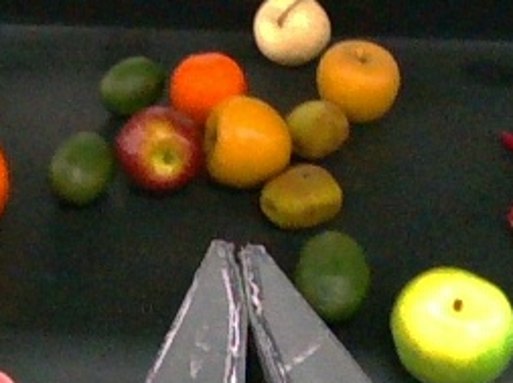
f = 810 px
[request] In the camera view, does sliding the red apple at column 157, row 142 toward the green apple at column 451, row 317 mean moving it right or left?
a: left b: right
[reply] b
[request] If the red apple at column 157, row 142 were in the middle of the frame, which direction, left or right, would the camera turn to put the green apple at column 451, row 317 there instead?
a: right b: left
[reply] a
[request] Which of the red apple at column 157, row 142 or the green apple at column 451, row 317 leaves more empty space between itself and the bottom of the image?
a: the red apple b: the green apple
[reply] a
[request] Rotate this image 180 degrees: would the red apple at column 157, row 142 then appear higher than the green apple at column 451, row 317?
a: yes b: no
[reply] b
